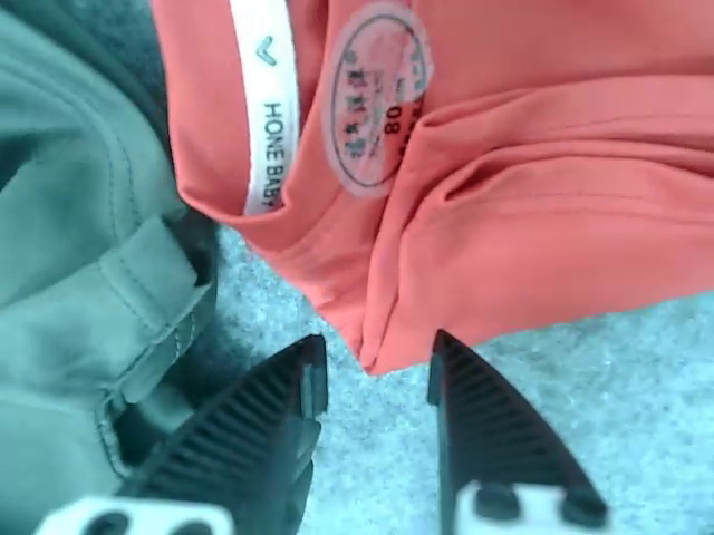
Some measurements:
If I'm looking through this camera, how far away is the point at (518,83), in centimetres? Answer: around 11.6 cm
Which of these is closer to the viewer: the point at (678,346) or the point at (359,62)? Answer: the point at (359,62)
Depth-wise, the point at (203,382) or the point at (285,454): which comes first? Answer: the point at (285,454)
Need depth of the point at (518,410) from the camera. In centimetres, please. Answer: around 9.8 cm
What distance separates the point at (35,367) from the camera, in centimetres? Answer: around 11.1 cm
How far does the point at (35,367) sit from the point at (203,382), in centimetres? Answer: around 7.4 cm
